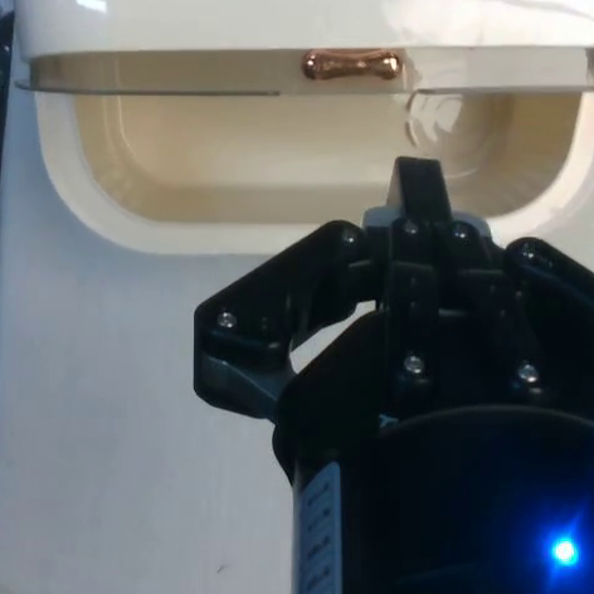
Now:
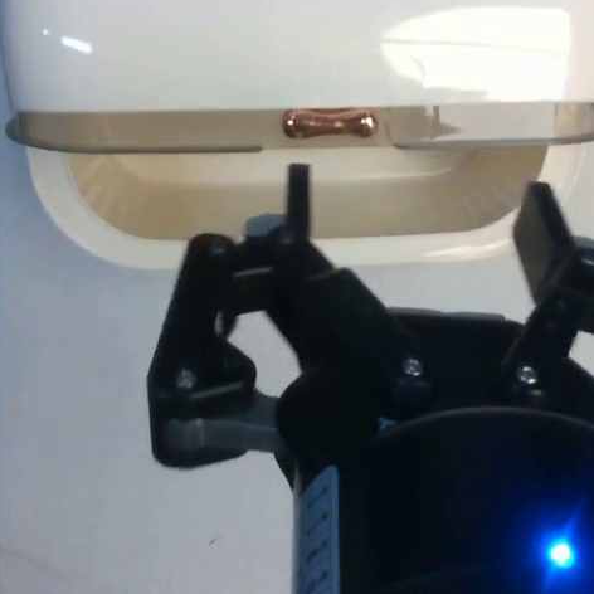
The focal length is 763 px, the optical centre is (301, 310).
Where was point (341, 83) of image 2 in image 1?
[364, 21]
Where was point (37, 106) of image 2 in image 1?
[47, 48]
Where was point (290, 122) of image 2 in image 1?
[310, 63]
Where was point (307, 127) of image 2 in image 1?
[328, 68]
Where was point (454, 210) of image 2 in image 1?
[477, 207]
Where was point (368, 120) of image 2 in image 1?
[391, 61]
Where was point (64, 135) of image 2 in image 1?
[75, 79]
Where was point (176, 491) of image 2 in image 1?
[183, 517]
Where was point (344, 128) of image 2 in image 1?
[366, 69]
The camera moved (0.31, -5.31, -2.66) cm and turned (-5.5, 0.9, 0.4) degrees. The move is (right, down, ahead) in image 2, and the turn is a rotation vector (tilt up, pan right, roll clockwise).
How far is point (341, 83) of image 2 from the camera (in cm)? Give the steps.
Same point in image 1: (364, 21)
Lens distortion: small
With the camera's turn undone = (364, 21) rotated by (5.5, -0.9, -0.4) degrees = (352, -66)
Shift in y = -66 - 83 = -149 px
Pixels from centre = -66 - 310 = -376 px
Depth = (focal length * move down - pixels from centre * move ahead) / shift = (763 * (-5.31) - (-376) * (-2.66)) / (-149) = (-4051.53 - 1000.16) / (-149) = -5051.69 / (-149) = 33.9 cm
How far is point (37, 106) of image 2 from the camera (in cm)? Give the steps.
Same point in image 1: (47, 48)
Lens distortion: small
With the camera's turn undone = (47, 48) rotated by (5.5, -0.9, -0.4) degrees = (21, -37)
Shift in y = -37 - 106 = -143 px
Pixels from centre = -37 - 310 = -347 px
Depth = (focal length * move down - pixels from centre * move ahead) / shift = (763 * (-5.31) - (-347) * (-2.66)) / (-143) = (-4051.53 - 923.02) / (-143) = -4974.55 / (-143) = 34.8 cm
